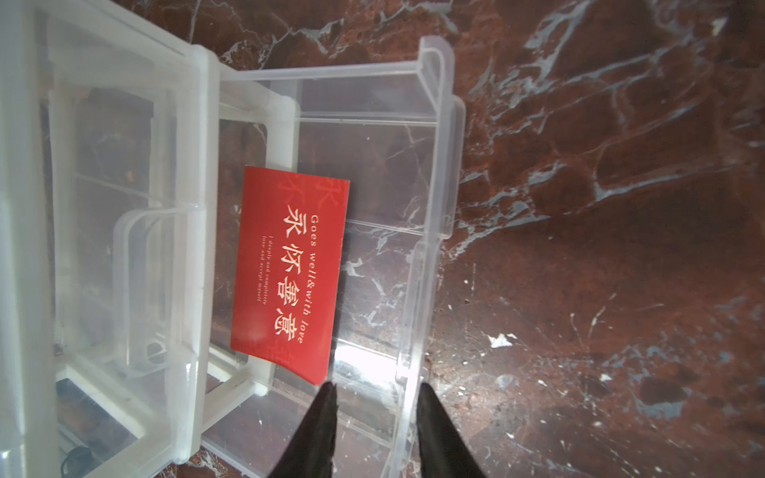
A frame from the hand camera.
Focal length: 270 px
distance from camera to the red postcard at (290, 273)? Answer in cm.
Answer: Maybe 20.5 cm.
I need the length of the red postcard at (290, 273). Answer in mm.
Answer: close to 142 mm
